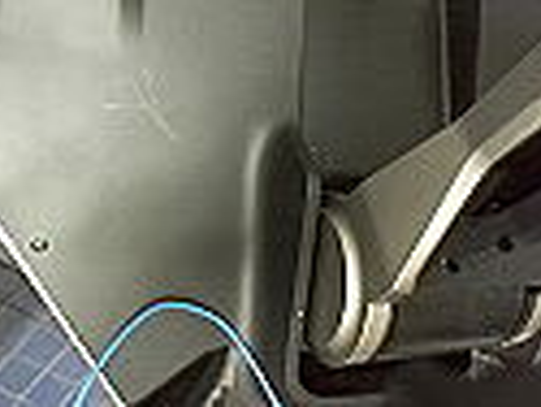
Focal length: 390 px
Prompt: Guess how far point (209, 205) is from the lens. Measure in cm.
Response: 29.6

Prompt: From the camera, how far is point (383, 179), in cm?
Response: 24.1

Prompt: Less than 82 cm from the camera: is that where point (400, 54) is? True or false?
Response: true

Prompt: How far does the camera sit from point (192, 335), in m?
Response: 0.293

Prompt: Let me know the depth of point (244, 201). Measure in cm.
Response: 30.2

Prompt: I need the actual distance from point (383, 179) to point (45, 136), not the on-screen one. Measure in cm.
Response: 22.0

